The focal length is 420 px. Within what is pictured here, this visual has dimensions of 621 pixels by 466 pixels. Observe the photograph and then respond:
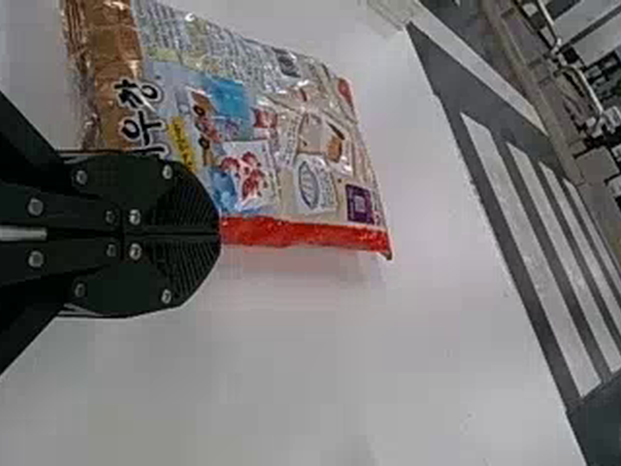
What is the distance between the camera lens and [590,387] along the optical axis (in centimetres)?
268.6

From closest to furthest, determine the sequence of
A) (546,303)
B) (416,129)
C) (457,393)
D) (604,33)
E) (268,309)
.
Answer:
(268,309), (457,393), (416,129), (546,303), (604,33)

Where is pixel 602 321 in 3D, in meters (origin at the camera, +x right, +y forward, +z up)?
(2.664, 3.598, -0.809)

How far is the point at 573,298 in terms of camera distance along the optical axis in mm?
3284

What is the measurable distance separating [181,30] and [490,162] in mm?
3449

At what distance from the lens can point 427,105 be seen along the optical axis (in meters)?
0.603

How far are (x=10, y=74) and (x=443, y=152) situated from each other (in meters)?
0.476

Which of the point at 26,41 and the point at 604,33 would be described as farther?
the point at 604,33

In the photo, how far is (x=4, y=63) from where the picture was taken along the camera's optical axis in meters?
0.227

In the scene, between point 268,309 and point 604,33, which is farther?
point 604,33

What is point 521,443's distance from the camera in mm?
383

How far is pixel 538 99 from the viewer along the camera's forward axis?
609.0 cm

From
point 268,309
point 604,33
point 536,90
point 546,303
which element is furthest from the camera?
point 604,33

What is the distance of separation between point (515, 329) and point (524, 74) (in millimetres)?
7033

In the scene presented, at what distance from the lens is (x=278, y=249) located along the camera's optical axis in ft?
0.947

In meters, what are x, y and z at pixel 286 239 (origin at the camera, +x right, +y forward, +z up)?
(-0.015, 0.268, -0.004)

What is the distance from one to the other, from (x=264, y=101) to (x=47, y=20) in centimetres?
12.9

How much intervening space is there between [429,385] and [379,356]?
0.195 ft

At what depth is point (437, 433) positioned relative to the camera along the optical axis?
12.33 inches

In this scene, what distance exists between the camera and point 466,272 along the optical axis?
0.456 m

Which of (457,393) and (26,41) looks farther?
(457,393)

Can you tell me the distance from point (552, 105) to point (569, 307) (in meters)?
4.578

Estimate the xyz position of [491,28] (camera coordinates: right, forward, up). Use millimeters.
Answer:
(2861, 6371, 3242)
